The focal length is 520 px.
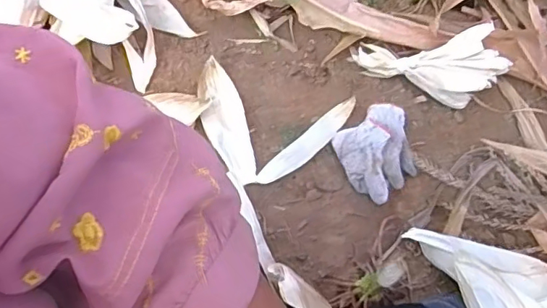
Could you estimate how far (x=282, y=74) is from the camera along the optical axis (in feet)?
3.194

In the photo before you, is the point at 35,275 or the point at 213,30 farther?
the point at 213,30

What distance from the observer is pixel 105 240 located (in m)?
0.233

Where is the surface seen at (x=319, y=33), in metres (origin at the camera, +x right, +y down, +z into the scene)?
(0.089, -0.234, 1.010)

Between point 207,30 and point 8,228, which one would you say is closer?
point 8,228

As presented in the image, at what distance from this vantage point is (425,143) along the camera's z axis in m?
0.908

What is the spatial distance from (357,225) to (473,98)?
331 mm

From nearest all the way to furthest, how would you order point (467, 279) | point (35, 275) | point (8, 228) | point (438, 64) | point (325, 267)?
1. point (8, 228)
2. point (35, 275)
3. point (467, 279)
4. point (325, 267)
5. point (438, 64)

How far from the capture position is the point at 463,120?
0.941m

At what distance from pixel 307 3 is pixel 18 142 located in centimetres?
84.0

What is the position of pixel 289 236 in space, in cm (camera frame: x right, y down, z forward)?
(2.5, 13.5, 85.1)

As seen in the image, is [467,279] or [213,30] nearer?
[467,279]

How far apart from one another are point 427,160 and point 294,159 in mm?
229

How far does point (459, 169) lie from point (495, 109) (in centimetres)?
16.7

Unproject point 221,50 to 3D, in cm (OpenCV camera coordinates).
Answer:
(-10.0, -20.0, 100.6)

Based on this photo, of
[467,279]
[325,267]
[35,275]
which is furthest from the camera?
[325,267]

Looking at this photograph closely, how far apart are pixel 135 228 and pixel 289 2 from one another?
0.811m

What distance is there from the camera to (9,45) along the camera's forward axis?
24.5 cm

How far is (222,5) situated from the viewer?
0.968 metres

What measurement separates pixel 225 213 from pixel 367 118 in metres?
0.667

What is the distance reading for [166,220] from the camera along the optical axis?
0.786ft

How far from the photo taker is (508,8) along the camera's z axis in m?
1.031

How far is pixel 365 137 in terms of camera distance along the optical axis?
880 mm
